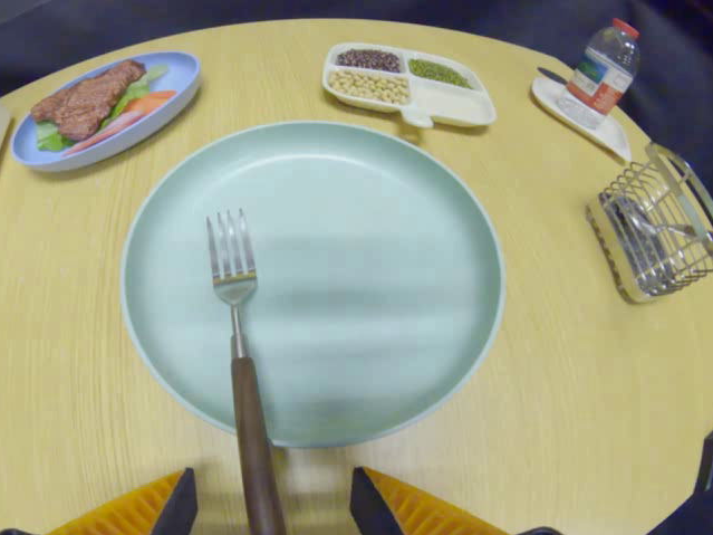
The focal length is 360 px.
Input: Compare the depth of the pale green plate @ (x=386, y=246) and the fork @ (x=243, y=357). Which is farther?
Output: The pale green plate.
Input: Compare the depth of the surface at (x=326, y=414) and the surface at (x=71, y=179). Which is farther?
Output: The surface at (x=71, y=179).
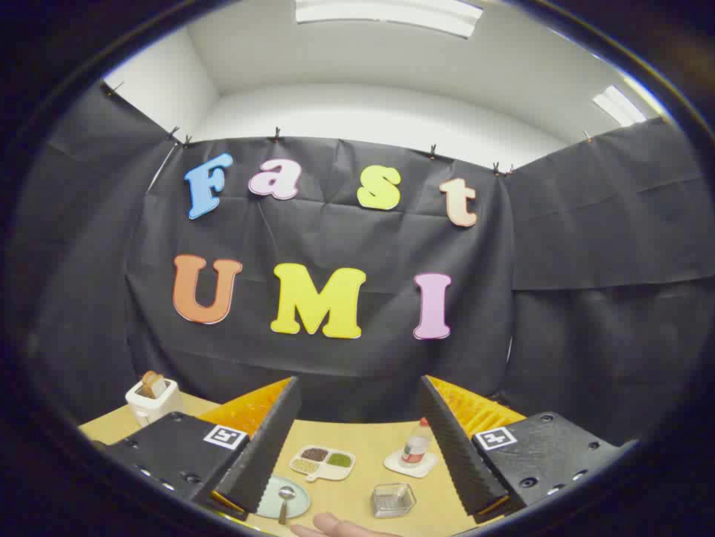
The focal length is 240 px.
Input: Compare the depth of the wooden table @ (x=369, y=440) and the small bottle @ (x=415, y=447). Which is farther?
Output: The wooden table.
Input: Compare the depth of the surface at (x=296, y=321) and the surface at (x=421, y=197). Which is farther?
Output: The surface at (x=421, y=197).
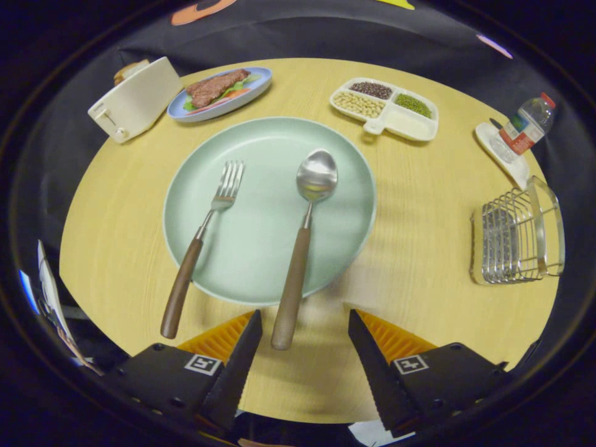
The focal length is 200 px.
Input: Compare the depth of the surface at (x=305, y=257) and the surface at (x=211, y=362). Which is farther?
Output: The surface at (x=305, y=257).
